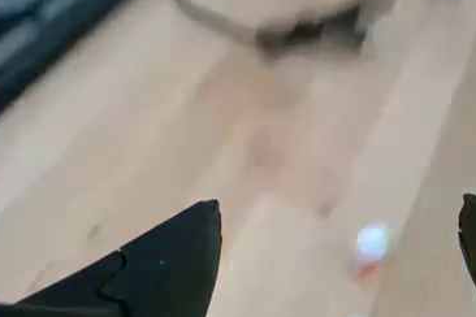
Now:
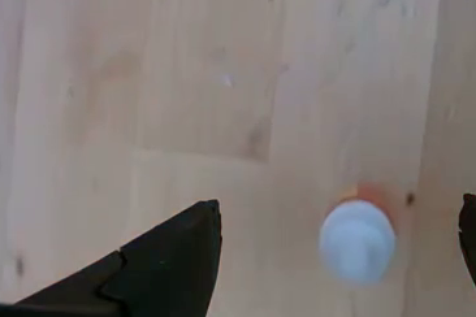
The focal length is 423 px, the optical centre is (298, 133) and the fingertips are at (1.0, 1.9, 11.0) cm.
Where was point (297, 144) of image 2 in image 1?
[344, 216]
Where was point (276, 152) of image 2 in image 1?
[333, 217]
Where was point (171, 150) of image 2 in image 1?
[282, 201]
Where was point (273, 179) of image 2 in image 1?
[328, 229]
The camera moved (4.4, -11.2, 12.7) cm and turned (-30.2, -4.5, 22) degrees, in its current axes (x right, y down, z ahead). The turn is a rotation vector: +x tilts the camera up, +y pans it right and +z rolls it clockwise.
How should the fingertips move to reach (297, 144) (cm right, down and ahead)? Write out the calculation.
Match in image 1: (344, 216)
Lens distortion: small
With the camera's turn undone = (344, 216) rotated by (30.2, 4.5, -22) degrees = (366, -41)
Shift in y = -41 - 144 = -185 px
Pixels from centre = -41 - 133 = -174 px
Depth = (focal length * move down - pixels from centre * move ahead) / shift = (423 * (-11.2) - (-174) * 12.7) / (-185) = (-4737.6 - (-2209.8)) / (-185) = -2527.8 / (-185) = 13.7 cm
Right of the camera = (x - centre x) * depth / focal length = (297 - 298) * 13.7 / 423 = 0.0 cm
Down from the camera = (y - centre y) * depth / focal length = (144 - 133) * 13.7 / 423 = 0.4 cm
Offset = (right, down, depth) - fingertips = (0.0, 0.4, 13.7) - (1.0, 1.9, 11.0) = (-1.0, -1.5, 2.7) cm
Between the fingers? no
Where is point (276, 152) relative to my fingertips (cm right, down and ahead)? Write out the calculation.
Match in image 1: (333, 217)
Lens distortion: small
With the camera's turn undone = (333, 217) rotated by (30.2, 4.5, -22) degrees = (355, -35)
Shift in y = -35 - 152 = -187 px
Pixels from centre = -35 - 133 = -168 px
Depth = (focal length * move down - pixels from centre * move ahead) / shift = (423 * (-11.2) - (-168) * 12.7) / (-187) = (-4737.6 - (-2133.6)) / (-187) = -2604 / (-187) = 13.9 cm
Right of the camera = (x - centre x) * depth / focal length = (276 - 298) * 13.9 / 423 = -0.7 cm
Down from the camera = (y - centre y) * depth / focal length = (152 - 133) * 13.9 / 423 = 0.6 cm
Offset = (right, down, depth) - fingertips = (-0.7, 0.6, 13.9) - (1.0, 1.9, 11.0) = (-1.7, -1.3, 2.9) cm
Between the fingers? no
